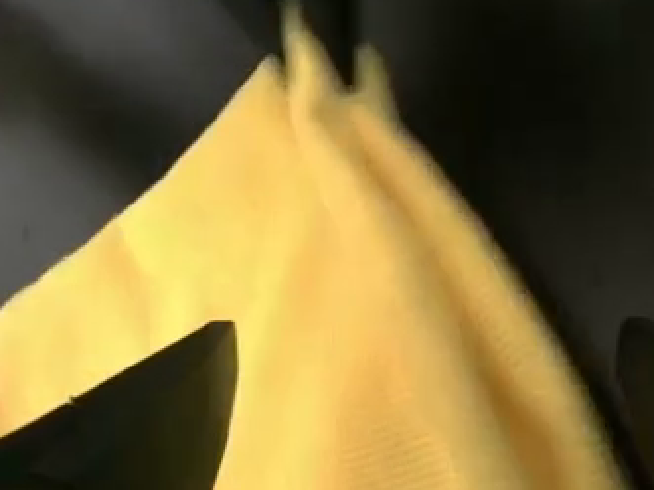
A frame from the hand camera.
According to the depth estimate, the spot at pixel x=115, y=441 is 6.8 centimeters from the camera.
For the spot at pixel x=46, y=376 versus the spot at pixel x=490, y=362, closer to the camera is the spot at pixel x=490, y=362.
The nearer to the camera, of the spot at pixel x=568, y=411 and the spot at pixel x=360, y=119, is the spot at pixel x=568, y=411.
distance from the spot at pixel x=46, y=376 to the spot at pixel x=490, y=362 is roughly 18.3 centimeters
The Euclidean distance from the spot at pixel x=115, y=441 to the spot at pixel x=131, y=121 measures 22.9 centimeters.
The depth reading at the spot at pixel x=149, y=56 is 28.5 centimeters.
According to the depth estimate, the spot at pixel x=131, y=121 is 27.6 centimeters from the camera.
